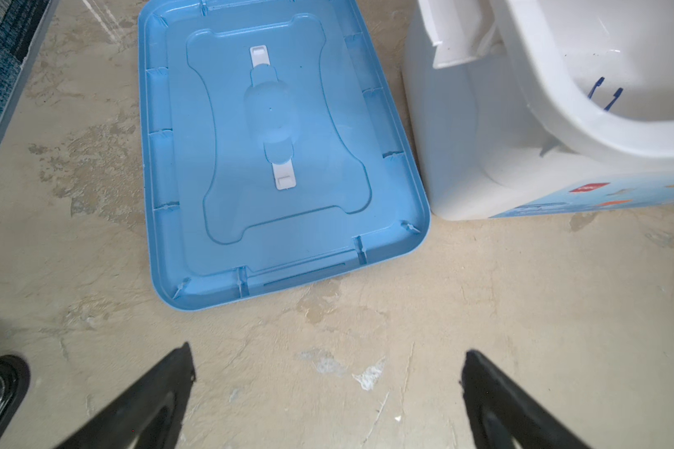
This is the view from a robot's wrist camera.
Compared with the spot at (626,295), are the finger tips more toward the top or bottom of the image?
bottom

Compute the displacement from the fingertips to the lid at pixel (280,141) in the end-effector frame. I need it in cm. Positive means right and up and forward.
[-4.2, 2.0, 21.5]

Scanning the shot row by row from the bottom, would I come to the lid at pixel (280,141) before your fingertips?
no

